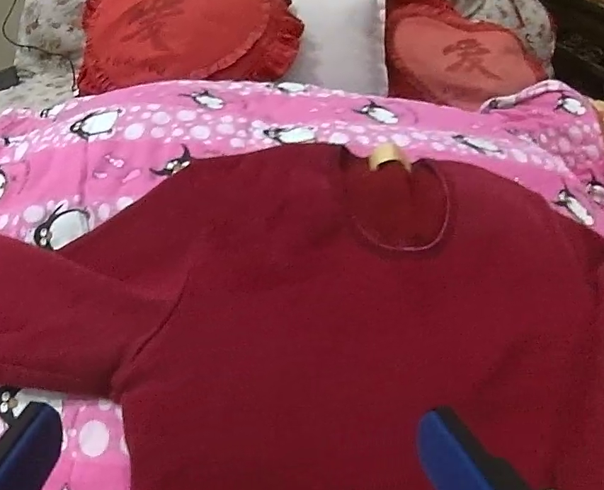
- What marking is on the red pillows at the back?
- Each one has a large Chinese character on it.
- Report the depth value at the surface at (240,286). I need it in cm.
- 27.7cm
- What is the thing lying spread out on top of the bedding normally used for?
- It is worn on the upper body to keep a person warm.
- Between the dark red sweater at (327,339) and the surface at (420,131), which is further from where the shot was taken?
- the surface at (420,131)
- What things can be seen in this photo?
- A dark red sweater, a pink blanket, red and white pillows, and blue and black gripper fingers are in view.
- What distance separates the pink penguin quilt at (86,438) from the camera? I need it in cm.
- 20.7cm
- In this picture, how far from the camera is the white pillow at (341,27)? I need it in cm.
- 76.0cm
